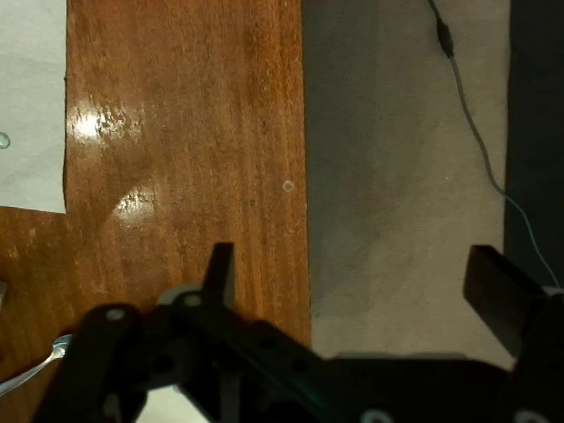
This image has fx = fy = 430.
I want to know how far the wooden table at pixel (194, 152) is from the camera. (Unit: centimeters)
Approx. 49.7 cm.
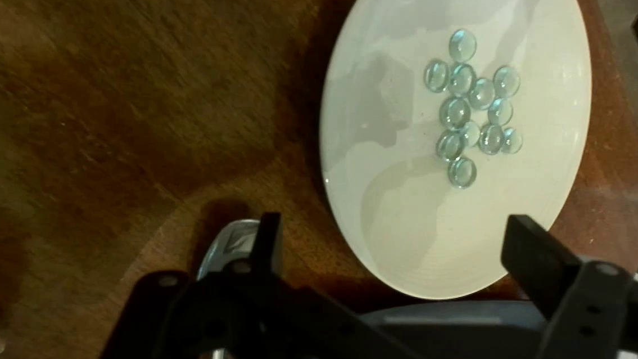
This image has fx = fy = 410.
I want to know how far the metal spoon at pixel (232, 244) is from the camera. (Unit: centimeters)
Approx. 19.3 cm.
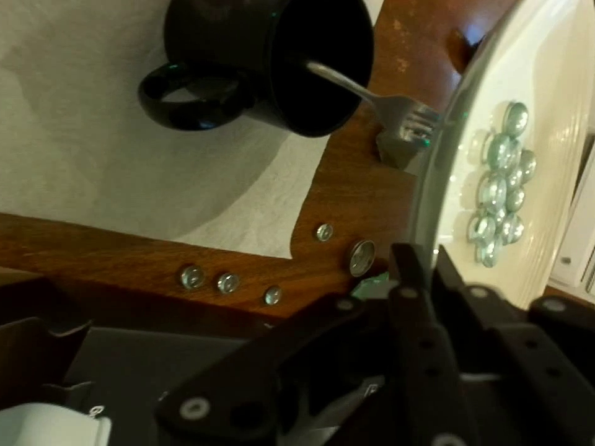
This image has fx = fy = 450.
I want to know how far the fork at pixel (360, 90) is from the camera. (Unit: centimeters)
Approx. 25.8 cm.
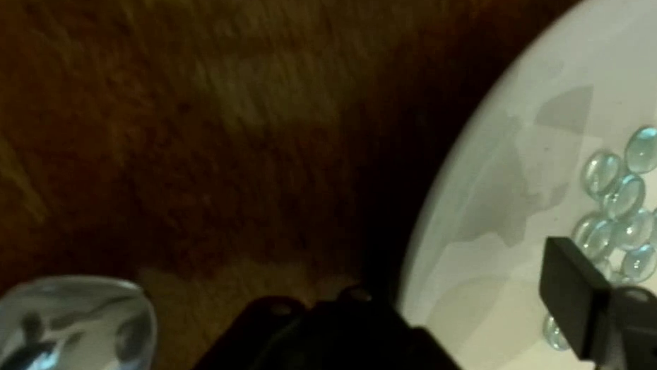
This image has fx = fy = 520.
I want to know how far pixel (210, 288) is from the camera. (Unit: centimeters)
Approx. 14.7 cm.
